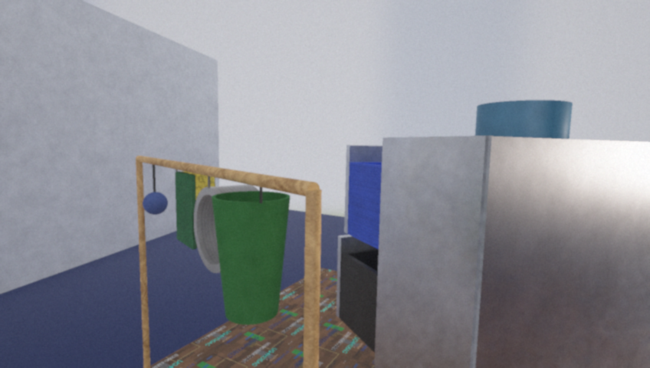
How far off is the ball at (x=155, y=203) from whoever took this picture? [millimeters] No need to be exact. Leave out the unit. 530
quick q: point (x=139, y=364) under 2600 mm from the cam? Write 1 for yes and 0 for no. 1
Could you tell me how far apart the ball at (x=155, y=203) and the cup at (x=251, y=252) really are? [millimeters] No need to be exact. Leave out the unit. 306
